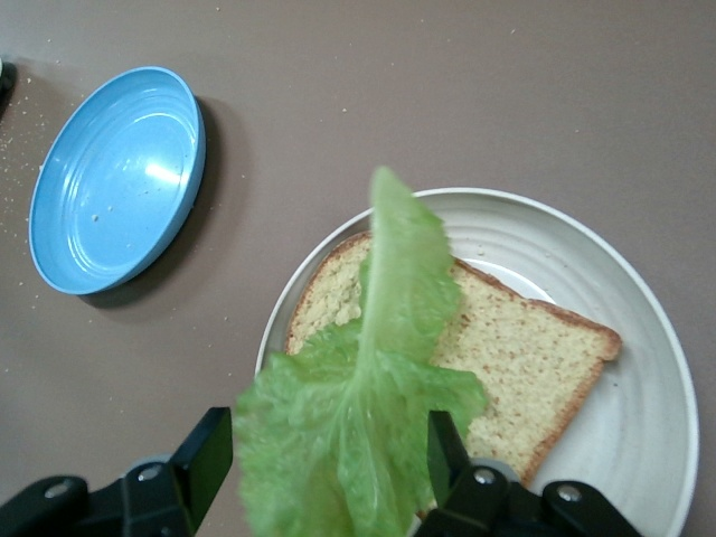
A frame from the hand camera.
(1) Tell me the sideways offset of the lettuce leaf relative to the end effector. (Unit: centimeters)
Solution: Left 0.1 cm.
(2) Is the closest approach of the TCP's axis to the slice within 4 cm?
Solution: Nope.
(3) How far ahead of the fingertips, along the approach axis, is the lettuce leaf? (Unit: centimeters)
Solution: 1.1 cm.
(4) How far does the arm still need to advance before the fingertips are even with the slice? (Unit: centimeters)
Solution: 2.3 cm.
